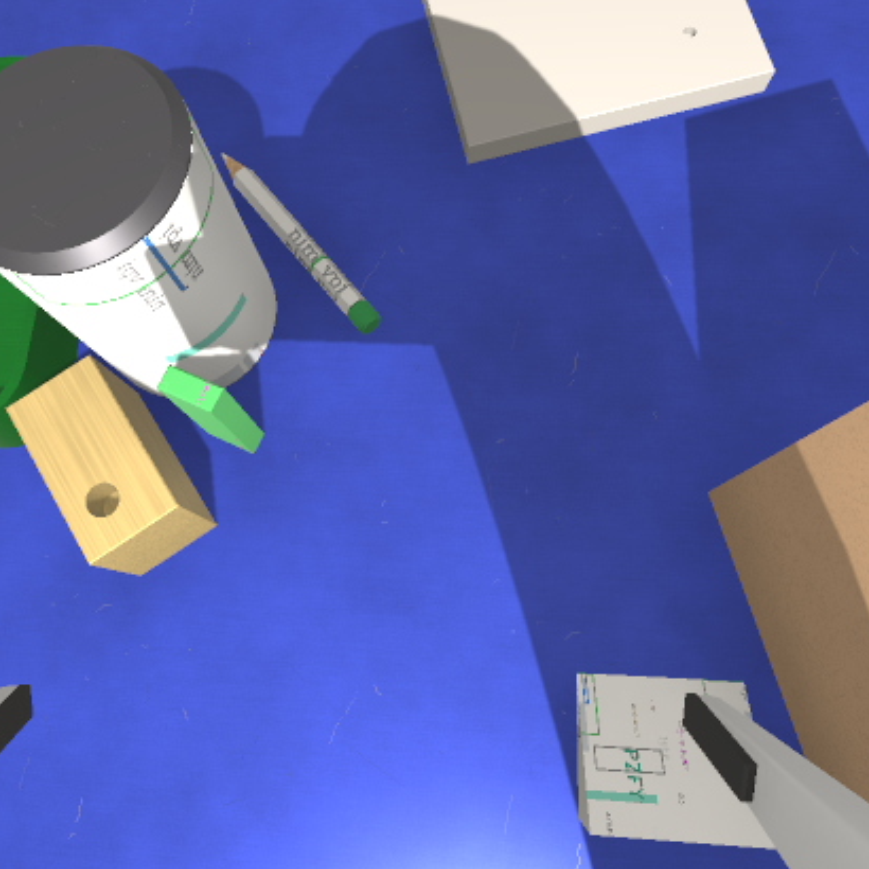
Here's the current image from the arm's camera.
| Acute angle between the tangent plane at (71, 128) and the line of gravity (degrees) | 90° |
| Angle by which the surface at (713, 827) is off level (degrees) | 23° |
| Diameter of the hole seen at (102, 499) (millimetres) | 12 mm |
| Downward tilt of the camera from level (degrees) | 74° |
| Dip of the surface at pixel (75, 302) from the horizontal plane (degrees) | 90° |
